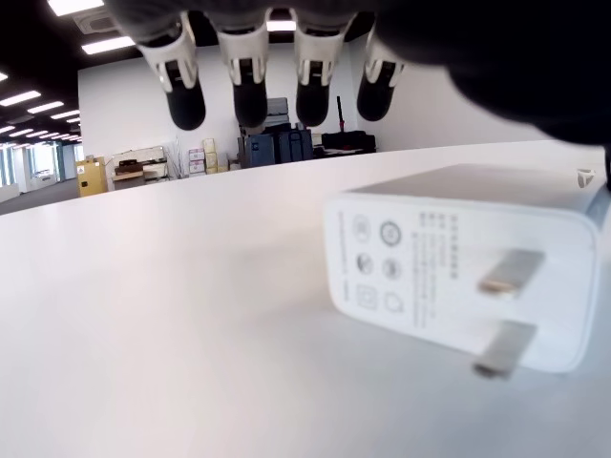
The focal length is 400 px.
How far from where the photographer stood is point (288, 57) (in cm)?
634.8

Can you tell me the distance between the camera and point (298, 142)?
4689 millimetres

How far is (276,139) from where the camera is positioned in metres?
4.688

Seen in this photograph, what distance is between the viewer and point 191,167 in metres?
6.357

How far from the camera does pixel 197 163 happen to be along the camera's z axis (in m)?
6.358

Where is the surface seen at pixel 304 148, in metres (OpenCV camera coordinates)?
(0.011, -0.988, 4.744)

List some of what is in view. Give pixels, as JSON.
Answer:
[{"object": "white charger", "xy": [457, 258]}]

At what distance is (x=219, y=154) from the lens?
6405 mm

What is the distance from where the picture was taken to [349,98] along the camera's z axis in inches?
267.85

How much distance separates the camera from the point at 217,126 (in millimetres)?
6266
